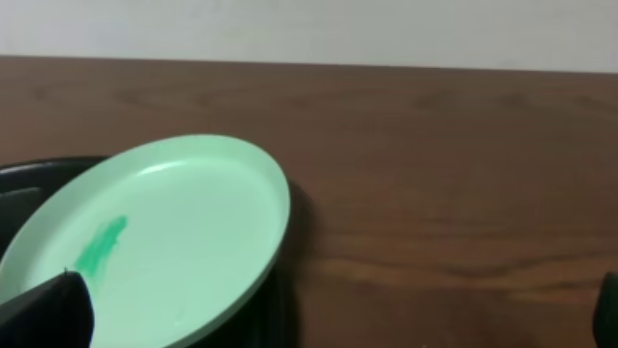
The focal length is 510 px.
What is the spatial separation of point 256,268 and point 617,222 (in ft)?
0.82

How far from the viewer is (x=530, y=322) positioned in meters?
0.29

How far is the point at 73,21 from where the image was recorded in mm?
654

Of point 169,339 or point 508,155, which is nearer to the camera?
point 169,339

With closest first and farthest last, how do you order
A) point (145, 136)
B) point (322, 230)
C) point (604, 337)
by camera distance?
1. point (604, 337)
2. point (322, 230)
3. point (145, 136)

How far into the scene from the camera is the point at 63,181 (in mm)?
426

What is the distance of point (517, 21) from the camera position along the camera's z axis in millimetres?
527

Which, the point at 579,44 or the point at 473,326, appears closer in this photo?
the point at 473,326

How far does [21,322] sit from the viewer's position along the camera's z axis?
0.08 meters

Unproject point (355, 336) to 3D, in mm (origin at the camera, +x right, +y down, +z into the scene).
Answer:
(27, 90, 294)

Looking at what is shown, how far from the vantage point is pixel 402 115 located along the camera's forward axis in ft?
1.61

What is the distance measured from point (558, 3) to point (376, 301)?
1.271ft

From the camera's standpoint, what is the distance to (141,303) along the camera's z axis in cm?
30.7

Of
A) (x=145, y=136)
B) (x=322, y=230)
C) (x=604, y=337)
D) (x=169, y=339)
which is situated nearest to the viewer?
(x=604, y=337)

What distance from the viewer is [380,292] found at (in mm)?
318

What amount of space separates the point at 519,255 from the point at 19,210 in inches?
14.41

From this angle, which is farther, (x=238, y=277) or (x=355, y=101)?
(x=355, y=101)

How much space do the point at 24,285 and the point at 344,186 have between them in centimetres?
22.4

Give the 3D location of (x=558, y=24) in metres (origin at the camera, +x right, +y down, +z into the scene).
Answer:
(0.266, -0.159, 0.518)

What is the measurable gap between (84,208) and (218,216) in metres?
0.10

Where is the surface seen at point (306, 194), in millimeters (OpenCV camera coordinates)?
(-1, 15, 401)

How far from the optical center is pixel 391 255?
34.2cm

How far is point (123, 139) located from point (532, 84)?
41.9cm
